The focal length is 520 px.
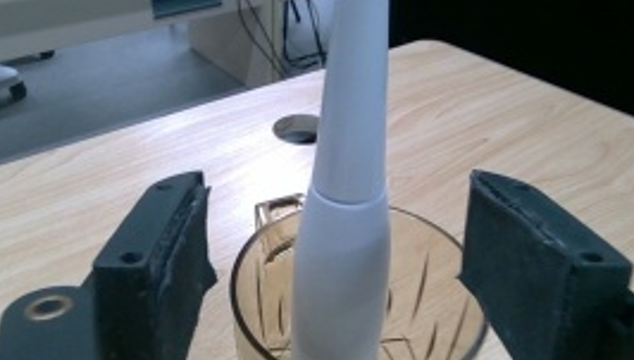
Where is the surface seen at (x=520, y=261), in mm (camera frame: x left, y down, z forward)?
(-32, 13, 85)

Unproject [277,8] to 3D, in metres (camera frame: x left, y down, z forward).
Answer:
(0.123, -0.525, 1.579)

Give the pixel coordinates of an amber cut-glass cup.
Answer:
[423,325]

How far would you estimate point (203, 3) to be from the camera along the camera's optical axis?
1.420 meters

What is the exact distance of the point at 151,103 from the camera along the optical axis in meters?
1.627

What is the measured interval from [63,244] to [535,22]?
113.5 cm

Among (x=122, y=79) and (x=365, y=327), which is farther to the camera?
(x=122, y=79)

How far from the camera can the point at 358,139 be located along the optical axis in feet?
0.369

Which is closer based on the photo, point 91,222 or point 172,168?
point 91,222

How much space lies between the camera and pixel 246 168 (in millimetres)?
379

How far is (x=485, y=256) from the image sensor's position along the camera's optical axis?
96mm

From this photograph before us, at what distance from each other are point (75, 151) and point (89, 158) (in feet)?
0.055

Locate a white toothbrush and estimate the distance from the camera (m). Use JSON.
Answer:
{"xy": [349, 134], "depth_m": 0.112}

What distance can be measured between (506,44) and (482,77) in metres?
0.806

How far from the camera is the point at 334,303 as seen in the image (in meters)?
0.129

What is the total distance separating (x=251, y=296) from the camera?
163 mm

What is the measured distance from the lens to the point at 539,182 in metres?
0.381

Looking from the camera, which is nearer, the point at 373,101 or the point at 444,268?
the point at 373,101
